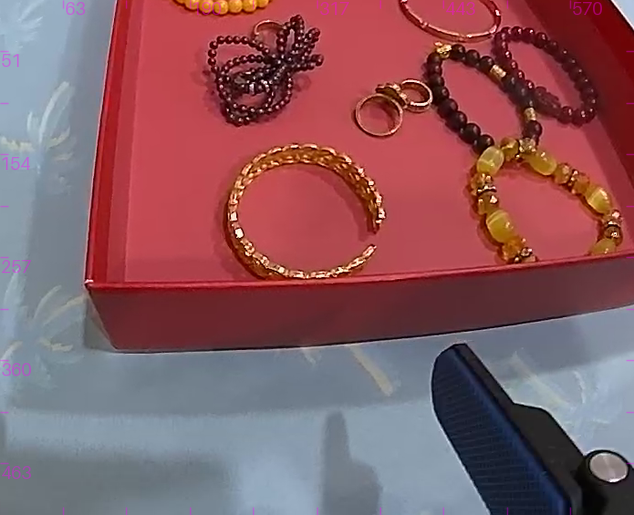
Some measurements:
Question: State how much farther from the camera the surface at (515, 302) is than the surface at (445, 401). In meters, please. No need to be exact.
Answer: 0.06

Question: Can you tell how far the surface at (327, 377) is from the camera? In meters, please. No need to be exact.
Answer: 0.18

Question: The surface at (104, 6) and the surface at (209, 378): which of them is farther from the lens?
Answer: surface at (104, 6)

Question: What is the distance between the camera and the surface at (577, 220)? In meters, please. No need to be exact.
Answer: 0.23

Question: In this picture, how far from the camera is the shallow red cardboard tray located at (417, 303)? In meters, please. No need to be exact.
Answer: 0.16

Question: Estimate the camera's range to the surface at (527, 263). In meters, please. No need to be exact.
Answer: 0.15

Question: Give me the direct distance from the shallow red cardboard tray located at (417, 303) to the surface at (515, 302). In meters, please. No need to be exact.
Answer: 0.04

